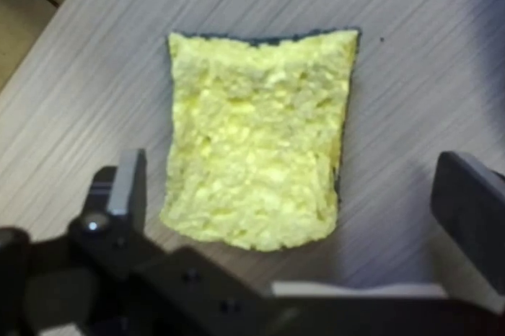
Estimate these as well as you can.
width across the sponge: 2 inches.
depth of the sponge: 6 inches.
